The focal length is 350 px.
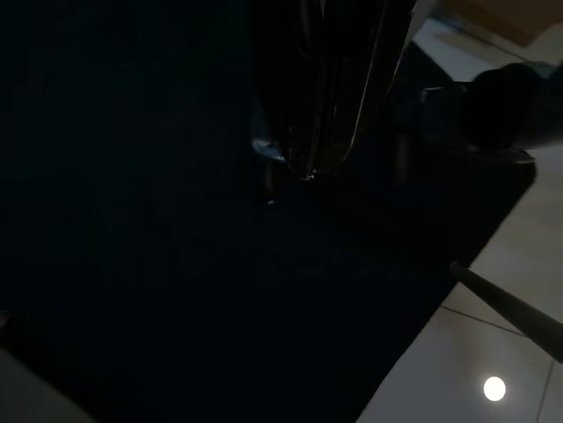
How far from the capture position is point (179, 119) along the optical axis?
63.1 cm

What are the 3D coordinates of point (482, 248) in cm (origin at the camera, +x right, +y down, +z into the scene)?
(44.3, 7.5, 74.3)

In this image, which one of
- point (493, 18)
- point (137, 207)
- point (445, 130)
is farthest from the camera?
point (493, 18)

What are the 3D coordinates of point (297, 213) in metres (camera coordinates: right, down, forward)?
(0.036, 0.000, 0.669)

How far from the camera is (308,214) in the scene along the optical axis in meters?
0.673

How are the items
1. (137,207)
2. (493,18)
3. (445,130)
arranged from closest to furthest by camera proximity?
(445,130), (137,207), (493,18)

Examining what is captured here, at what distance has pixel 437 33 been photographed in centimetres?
78.2

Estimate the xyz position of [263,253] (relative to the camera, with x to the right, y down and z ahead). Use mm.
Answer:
(-29, 74, 653)

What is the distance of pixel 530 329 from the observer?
1.588 ft

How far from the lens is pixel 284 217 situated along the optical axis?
0.663m

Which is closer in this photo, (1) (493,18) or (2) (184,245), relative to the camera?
(2) (184,245)

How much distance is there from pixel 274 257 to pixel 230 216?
0.373 ft

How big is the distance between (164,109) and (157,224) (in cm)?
20.8

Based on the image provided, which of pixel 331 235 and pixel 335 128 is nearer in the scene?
pixel 335 128

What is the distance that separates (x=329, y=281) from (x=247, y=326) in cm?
17.8

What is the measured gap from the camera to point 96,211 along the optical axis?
601mm

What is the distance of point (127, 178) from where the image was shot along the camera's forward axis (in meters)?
0.613

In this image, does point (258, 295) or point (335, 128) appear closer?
point (335, 128)

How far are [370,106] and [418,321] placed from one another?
73.7cm

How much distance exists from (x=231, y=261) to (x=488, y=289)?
457 mm

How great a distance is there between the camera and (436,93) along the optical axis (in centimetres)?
47.5

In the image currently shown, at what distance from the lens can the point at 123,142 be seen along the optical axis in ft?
2.013

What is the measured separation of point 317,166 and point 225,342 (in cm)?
60.0
